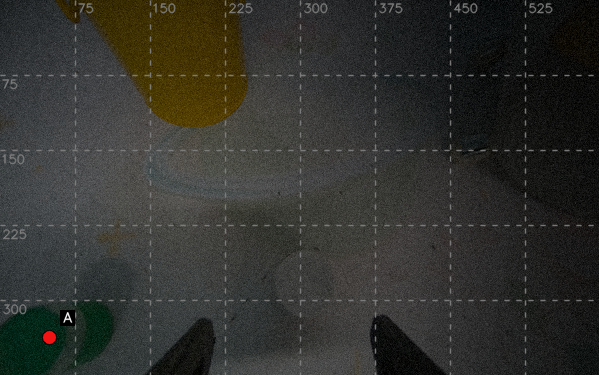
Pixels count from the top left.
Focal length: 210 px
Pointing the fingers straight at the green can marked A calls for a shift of 11cm to the left and 1cm down.
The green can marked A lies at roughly 10cm from the camera.
